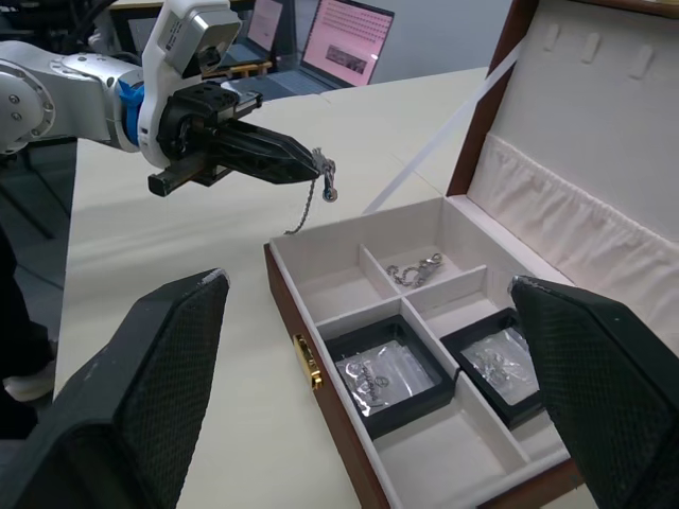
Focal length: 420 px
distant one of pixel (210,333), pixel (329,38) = pixel (329,38)
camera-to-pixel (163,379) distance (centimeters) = 6.6
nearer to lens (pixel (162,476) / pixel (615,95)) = pixel (162,476)
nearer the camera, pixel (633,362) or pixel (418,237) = pixel (633,362)
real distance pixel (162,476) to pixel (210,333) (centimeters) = 2.9
